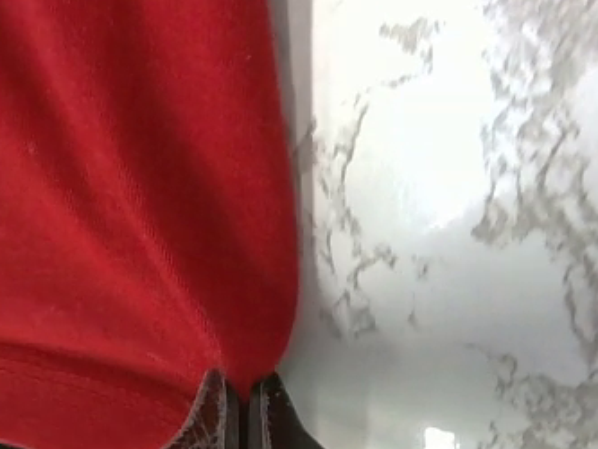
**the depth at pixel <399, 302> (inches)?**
5.0 inches

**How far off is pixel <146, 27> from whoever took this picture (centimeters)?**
13.1 centimeters

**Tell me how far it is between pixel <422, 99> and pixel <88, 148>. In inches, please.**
2.7 inches

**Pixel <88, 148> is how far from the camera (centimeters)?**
14.3 centimeters

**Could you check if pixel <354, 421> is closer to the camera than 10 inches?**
Yes

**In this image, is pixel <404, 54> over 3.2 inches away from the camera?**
Yes

